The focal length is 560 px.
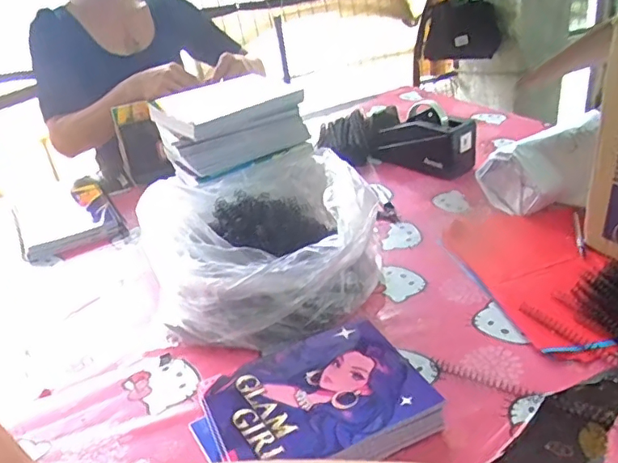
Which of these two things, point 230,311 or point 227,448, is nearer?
point 227,448

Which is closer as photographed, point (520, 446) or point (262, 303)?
point (520, 446)

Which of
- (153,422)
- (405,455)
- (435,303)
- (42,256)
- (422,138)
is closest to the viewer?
(405,455)

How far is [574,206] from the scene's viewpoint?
0.846 meters

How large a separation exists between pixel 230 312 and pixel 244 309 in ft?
0.053

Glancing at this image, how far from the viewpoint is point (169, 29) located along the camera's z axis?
1450 millimetres

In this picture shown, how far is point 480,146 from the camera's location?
112.6 cm

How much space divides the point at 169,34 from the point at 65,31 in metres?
0.275

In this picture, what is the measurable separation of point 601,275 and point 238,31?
5.130 feet

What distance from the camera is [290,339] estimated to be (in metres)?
0.648

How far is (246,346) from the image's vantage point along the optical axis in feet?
2.117

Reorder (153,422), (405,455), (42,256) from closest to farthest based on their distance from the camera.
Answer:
(405,455) < (153,422) < (42,256)

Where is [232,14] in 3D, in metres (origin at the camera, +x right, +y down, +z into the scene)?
(-0.257, -0.727, 1.866)

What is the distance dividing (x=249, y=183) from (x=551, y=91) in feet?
6.904

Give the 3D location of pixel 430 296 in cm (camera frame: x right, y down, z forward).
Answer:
(15.8, 8.4, 72.0)

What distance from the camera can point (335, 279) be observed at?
26.23 inches

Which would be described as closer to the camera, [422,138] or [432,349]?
[432,349]

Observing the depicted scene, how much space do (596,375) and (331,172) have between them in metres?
0.377

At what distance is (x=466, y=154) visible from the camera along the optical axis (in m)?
0.990

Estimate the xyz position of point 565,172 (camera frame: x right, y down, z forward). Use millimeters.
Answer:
(377, -87, 814)

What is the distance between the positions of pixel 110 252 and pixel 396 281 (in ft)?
1.537

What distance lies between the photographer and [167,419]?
57.8 centimetres

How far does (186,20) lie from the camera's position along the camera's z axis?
145.6 centimetres
